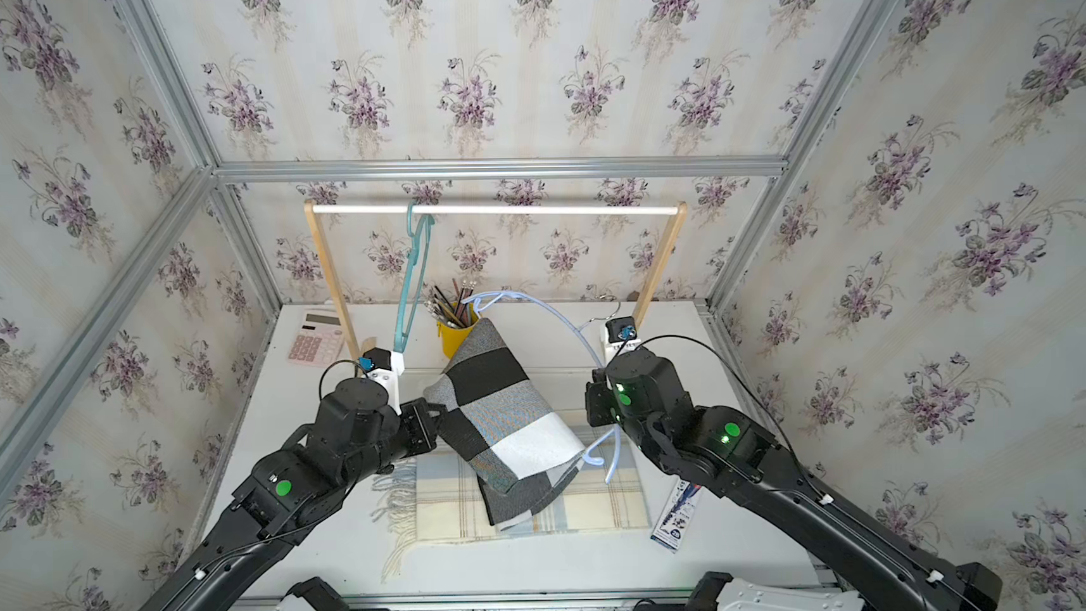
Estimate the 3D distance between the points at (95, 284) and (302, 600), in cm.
56.3
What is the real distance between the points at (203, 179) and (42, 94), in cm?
30.1
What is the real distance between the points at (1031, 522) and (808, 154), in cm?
70.2
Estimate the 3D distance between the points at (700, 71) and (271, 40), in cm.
77.5
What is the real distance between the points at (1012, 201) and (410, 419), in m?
0.833
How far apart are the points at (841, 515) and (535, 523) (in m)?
0.513
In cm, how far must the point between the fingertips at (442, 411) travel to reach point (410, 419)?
10.8
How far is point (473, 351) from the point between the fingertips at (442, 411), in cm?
12.3
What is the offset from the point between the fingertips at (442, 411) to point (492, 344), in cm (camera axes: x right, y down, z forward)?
7.7, -9.9, 8.6
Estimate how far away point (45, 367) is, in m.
0.611
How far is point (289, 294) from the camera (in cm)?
124.5
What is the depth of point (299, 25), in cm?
79.8
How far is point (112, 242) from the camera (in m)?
0.732
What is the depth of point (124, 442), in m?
0.778
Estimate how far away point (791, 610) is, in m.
0.544
